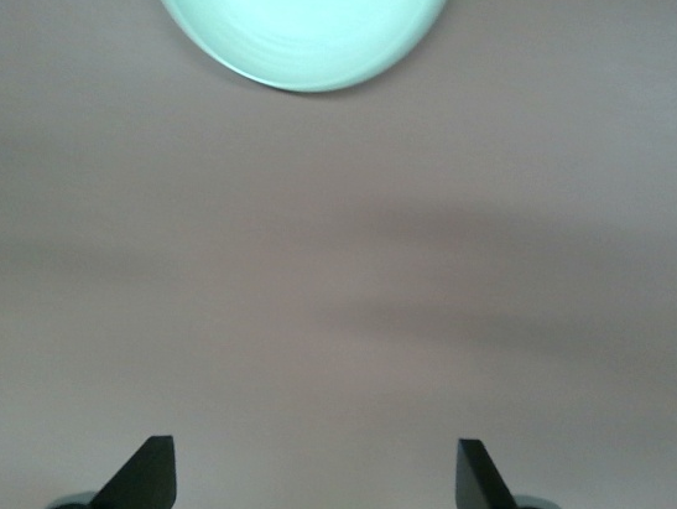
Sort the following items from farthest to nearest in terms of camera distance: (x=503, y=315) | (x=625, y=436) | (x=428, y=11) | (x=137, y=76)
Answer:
1. (x=625, y=436)
2. (x=503, y=315)
3. (x=137, y=76)
4. (x=428, y=11)

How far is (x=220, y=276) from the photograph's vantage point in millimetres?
454

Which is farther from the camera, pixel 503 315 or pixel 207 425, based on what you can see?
pixel 207 425

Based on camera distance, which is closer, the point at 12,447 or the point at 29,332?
the point at 29,332

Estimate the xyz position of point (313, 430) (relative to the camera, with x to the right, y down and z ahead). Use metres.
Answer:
(-0.026, 0.188, 0.505)

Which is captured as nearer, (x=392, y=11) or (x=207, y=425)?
(x=392, y=11)

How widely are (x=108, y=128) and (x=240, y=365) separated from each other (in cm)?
25.0

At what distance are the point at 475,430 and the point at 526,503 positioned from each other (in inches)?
4.70

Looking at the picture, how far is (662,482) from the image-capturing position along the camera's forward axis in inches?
20.16

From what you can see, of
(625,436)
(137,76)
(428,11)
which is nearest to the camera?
(428,11)

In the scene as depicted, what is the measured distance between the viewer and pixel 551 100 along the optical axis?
0.400 meters

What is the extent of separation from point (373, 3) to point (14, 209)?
36.1 centimetres

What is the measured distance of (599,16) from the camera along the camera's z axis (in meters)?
0.380

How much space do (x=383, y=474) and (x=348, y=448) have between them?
0.052 m

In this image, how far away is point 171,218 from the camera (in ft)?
1.436

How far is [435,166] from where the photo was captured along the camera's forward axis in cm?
41.8

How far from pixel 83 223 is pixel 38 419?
9.10 inches

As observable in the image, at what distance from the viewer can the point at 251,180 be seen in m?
0.426

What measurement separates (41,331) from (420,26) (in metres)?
0.448

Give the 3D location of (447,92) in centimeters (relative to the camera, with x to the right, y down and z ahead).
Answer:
(9.1, -13.5, 40.0)

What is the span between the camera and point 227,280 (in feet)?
1.494

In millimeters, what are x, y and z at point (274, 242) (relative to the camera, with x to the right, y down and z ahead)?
(-59, -11, 442)

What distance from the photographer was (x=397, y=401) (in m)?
0.492
